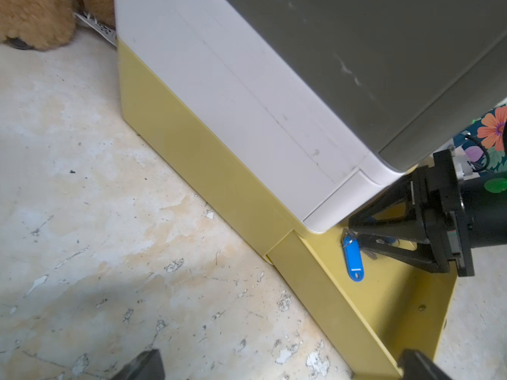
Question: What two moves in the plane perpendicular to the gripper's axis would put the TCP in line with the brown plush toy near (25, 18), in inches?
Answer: Left: 8 in, then up: 5 in.

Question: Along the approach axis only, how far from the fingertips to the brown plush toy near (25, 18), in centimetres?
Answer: 18 cm.

